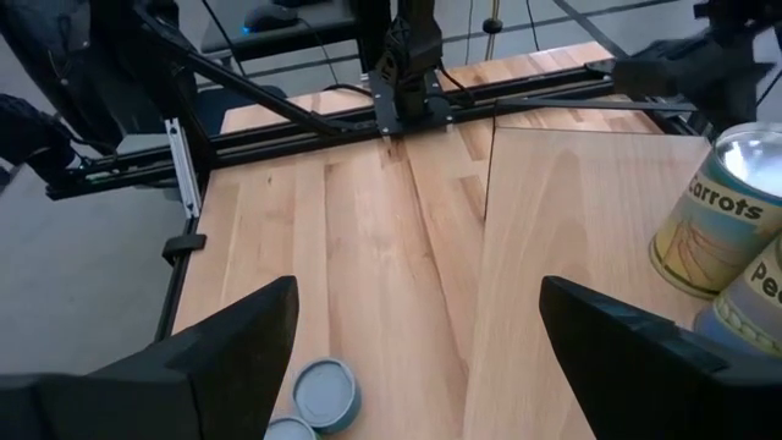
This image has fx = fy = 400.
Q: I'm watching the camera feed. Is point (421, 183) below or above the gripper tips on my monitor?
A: Above
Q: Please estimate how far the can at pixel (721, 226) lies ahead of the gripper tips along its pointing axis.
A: 0.123 m
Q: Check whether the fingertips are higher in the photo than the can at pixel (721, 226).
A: No
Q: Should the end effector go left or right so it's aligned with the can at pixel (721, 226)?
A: Right
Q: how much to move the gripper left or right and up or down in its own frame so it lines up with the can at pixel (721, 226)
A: Right: 0.188 m, down: 0.029 m
